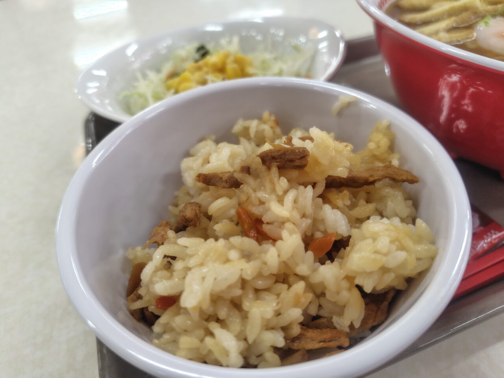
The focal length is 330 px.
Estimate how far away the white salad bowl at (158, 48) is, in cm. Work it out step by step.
Endpoints: (74, 90), (341, 35)
Physical size: about 17.9 cm
Size in the image = sqrt((341 - 74)^2 + (90 - 35)^2) = 273 px
Distance = focal length * physical size / size in the image = 330 * 17.9 / 273 = 21.6 cm
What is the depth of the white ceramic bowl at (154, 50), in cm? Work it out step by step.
Endpoints: (74, 91), (341, 37)
Physical size: about 17.9 cm
Size in the image = sqrt((341 - 74)^2 + (91 - 37)^2) = 272 px
Distance = focal length * physical size / size in the image = 330 * 17.9 / 272 = 21.7 cm
